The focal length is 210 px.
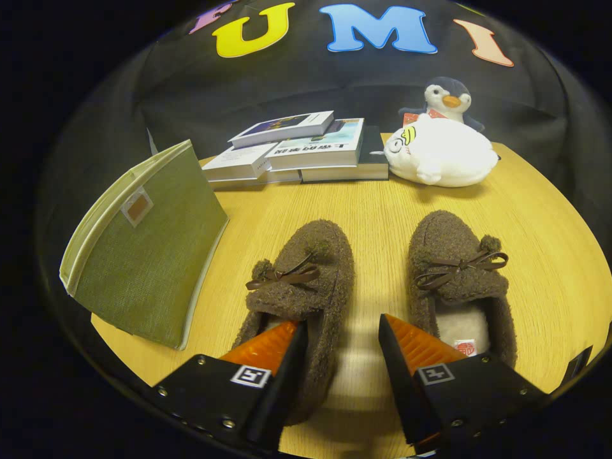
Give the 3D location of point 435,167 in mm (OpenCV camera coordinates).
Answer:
(182, -107, 248)

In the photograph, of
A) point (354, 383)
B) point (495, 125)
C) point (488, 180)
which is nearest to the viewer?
point (354, 383)

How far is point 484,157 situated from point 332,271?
0.303m

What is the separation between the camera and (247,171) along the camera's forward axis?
36.7 centimetres

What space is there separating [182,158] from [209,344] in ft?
0.878

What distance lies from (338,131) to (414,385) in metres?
0.471

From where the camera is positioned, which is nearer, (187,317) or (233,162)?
(187,317)

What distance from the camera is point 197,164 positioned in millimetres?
271

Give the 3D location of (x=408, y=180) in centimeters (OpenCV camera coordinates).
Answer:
(17.1, -9.9, 31.5)

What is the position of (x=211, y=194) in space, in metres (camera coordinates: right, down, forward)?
(-0.153, -0.063, 0.307)

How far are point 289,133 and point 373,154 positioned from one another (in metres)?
0.182

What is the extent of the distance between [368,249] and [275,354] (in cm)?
17.8

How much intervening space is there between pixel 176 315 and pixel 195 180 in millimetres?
209

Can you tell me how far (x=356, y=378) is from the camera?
13.2 centimetres

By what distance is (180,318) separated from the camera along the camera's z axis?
21.0 cm

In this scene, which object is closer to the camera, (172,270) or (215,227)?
(172,270)

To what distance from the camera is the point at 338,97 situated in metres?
0.548

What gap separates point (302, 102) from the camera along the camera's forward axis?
1.914 feet

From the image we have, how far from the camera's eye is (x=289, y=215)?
32.1 cm

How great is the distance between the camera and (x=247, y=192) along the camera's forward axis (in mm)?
406

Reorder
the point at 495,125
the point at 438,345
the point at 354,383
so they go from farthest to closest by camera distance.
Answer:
the point at 495,125 > the point at 354,383 > the point at 438,345

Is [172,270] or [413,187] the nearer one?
[172,270]

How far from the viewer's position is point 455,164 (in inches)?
9.28
